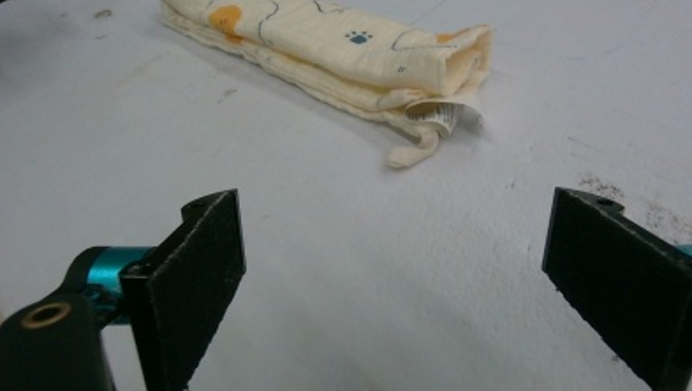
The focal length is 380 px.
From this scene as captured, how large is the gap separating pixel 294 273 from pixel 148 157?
0.13 m

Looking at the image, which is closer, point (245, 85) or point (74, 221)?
point (74, 221)

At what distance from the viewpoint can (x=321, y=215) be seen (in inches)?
7.05

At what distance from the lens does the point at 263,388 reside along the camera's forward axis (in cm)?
13.5

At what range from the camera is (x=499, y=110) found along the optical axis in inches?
8.10

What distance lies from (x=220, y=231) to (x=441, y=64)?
13.4 cm

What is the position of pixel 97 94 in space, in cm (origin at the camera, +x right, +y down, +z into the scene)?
(-18.4, -7.5, 28.6)

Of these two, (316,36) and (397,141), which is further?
(316,36)

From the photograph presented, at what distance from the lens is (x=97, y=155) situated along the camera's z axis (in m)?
0.24

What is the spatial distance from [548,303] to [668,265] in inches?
3.10

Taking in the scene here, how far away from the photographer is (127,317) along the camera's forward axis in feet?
0.22

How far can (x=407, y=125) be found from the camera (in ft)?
0.63

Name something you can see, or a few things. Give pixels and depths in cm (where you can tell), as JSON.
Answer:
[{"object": "loose tie", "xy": [418, 152]}, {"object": "white label", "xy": [444, 117], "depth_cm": 18.8}]

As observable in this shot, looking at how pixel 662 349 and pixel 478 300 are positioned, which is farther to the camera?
pixel 478 300

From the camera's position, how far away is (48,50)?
35.3cm

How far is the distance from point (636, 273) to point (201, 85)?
0.27 metres

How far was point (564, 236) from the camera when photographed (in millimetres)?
91

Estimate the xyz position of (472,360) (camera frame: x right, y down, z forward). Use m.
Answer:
(0.043, 0.056, 0.129)
